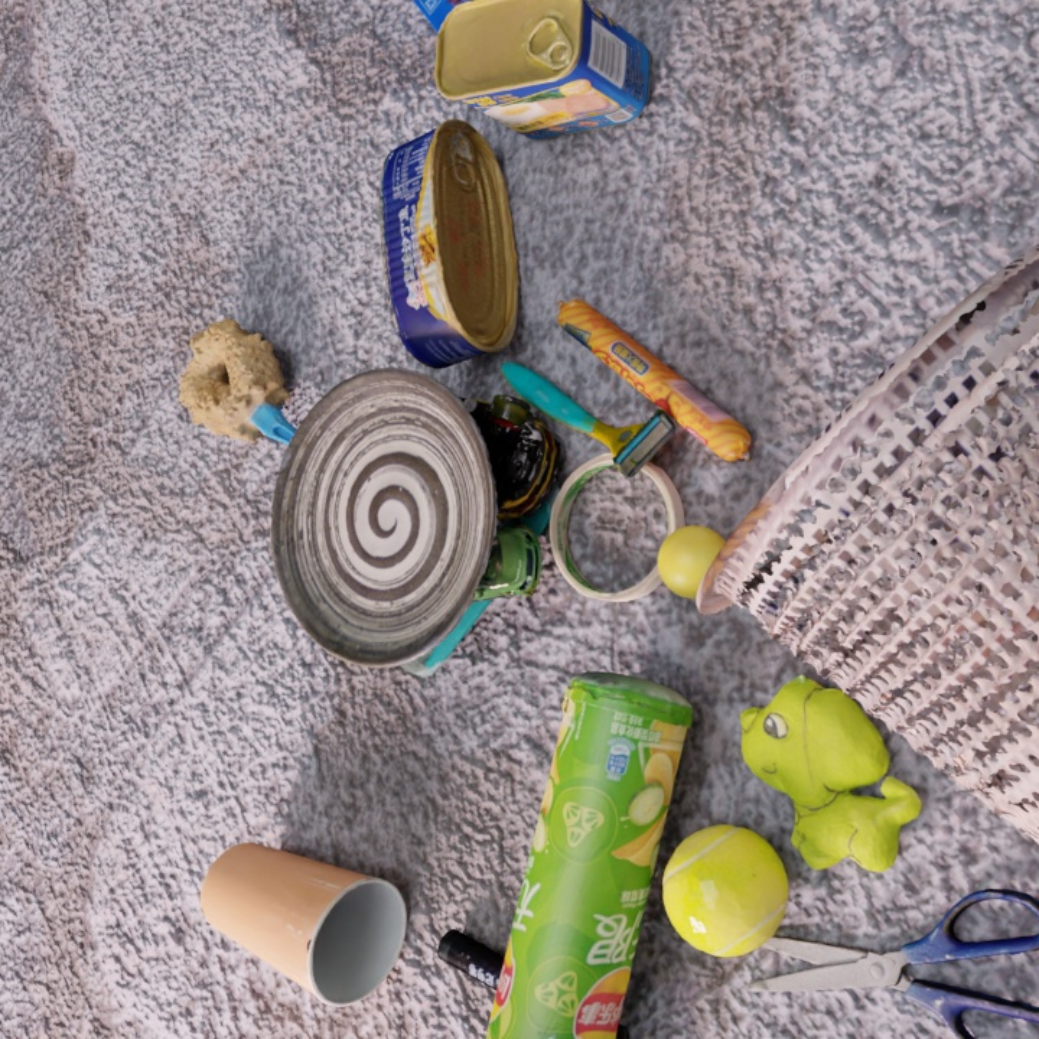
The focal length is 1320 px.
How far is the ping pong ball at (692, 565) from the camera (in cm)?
72.4
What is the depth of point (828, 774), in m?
0.664
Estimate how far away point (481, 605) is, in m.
0.810
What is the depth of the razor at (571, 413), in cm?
77.7
